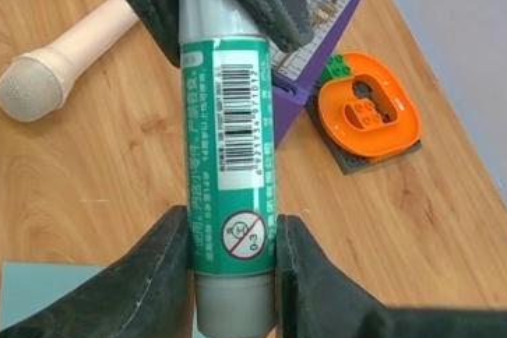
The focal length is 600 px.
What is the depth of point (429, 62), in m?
0.810
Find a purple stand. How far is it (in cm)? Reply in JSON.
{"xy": [292, 91], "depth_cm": 54.8}
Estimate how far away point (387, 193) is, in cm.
63.4
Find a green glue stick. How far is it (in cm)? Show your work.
Position in the image: (222, 42)
Endpoints: (186, 162), (272, 157)
Apparent size = sqrt((272 - 186)^2 + (162 - 157)^2) = 86 px
True size ≈ 1.7 cm
Distance from the camera = focal length * true size / apparent size = 600 * 1.7 / 86 = 11.9 cm
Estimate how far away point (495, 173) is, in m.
0.740
